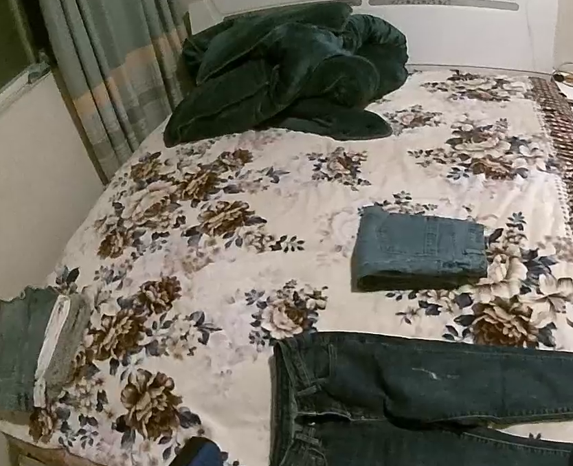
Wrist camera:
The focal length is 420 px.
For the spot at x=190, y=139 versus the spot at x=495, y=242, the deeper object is the spot at x=190, y=139.
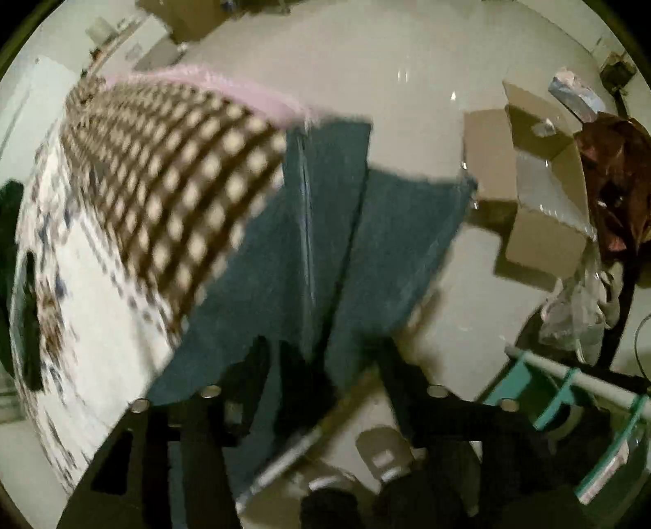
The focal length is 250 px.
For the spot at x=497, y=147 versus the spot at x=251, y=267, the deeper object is the spot at x=497, y=147.
